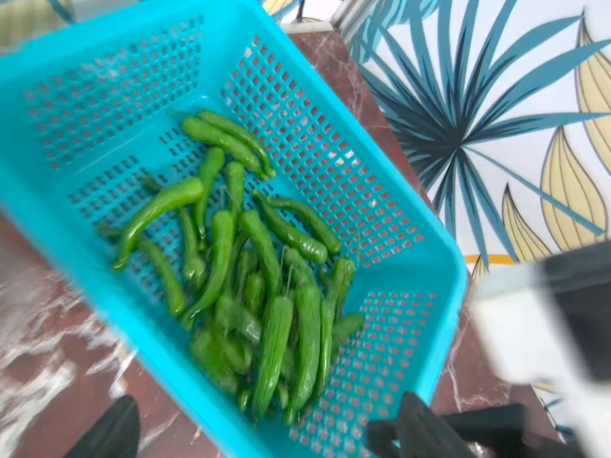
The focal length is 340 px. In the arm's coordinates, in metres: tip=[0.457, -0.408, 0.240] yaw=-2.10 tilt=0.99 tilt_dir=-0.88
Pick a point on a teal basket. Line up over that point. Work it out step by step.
Teal basket: at (55, 121)
Going straight down, the gripper lands at: (168, 394)
Offset right in the picture: about -0.097 m
Offset up in the picture: about 0.170 m
Picture right, in the arm's axes = (cos(yaw), sin(yaw)) = (cos(-2.10), sin(-2.10)) = (-0.505, -0.863)
Picture up, in the arm's axes = (-sin(yaw), cos(yaw)) = (0.863, -0.505)
Move = offset right * picture right + offset up * picture up = -0.097 * (-0.505, -0.863) + 0.170 * (0.863, -0.505) = (0.196, -0.002) m
New position = tip + move = (0.457, -0.408) + (0.196, -0.002) = (0.653, -0.410) m
Distance to move = sqrt(0.196^2 + (-0.002)^2) = 0.196 m
Already lined up (within 0.02 m)? 0.196 >= 0.02, so no
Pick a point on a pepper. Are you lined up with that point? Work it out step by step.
Pepper: at (185, 191)
Going straight down, the gripper lands at: (168, 394)
Offset right in the picture: about 0.010 m
Offset up in the picture: about 0.157 m
Picture right, in the arm's axes = (cos(yaw), sin(yaw)) = (cos(-2.10), sin(-2.10)) = (-0.505, -0.863)
Picture up, in the arm's axes = (-sin(yaw), cos(yaw)) = (0.863, -0.505)
Move = offset right * picture right + offset up * picture up = 0.010 * (-0.505, -0.863) + 0.157 * (0.863, -0.505) = (0.130, -0.088) m
New position = tip + move = (0.457, -0.408) + (0.130, -0.088) = (0.587, -0.496) m
Distance to move = sqrt(0.130^2 + (-0.088)^2) = 0.157 m
Lined up (within 0.02 m)? 0.157 >= 0.02, so no
